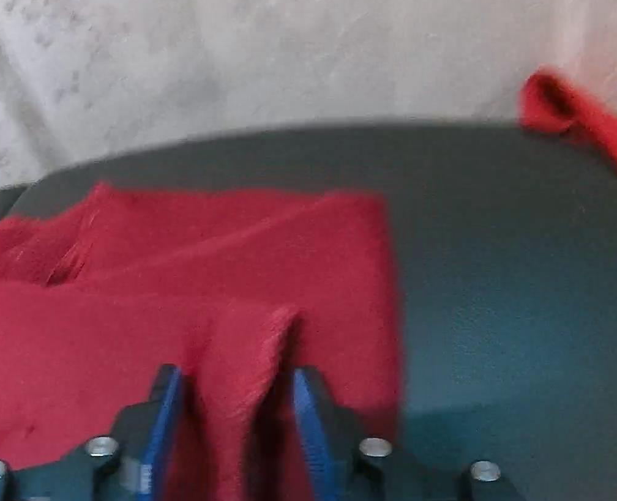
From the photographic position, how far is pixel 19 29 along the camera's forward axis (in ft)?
0.74

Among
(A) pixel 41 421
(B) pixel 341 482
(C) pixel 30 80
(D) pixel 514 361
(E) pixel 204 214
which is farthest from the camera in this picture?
(C) pixel 30 80

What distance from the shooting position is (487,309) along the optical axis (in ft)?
0.58

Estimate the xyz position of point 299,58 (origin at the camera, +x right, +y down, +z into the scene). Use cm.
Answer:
(-0.2, -16.9, 30.5)

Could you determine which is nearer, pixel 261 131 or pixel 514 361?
pixel 514 361

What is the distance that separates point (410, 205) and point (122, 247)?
17.4 cm

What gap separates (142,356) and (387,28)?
31.5cm

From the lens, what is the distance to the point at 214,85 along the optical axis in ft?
1.03

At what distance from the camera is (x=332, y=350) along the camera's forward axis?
0.14 metres

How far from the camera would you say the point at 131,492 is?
5.9cm

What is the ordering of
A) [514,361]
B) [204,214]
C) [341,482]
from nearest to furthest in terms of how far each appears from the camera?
[341,482] → [514,361] → [204,214]

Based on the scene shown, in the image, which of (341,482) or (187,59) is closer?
(341,482)

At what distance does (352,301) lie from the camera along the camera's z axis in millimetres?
158

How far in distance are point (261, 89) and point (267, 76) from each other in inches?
0.58

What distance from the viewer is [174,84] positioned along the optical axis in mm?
308

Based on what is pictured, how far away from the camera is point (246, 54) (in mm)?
296

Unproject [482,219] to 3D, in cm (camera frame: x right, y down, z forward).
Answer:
(11.0, -2.0, 22.1)

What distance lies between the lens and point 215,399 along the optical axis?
0.12 meters

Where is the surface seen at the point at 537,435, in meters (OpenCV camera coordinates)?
(0.107, 0.078, 0.132)

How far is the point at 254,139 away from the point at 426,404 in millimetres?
240

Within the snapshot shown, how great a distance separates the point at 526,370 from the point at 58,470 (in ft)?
0.61

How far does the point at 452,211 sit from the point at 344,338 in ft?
0.41

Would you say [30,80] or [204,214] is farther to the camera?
[30,80]
